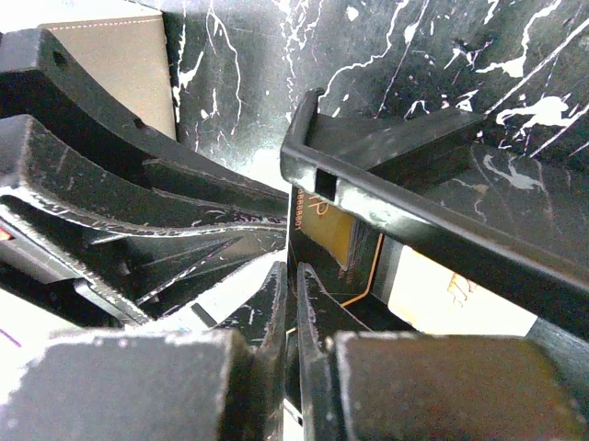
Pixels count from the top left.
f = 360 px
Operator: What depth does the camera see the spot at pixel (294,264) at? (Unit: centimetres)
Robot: About 13.3 centimetres.
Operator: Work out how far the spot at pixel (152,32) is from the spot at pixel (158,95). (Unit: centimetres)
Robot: About 3.8 centimetres apart.
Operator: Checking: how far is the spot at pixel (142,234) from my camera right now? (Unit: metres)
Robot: Approximately 0.111 metres.
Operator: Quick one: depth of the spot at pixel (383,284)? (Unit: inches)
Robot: Around 6.7 inches.
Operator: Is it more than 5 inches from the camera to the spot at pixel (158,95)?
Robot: yes
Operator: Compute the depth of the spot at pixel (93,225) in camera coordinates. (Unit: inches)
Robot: 3.8 inches, roughly.
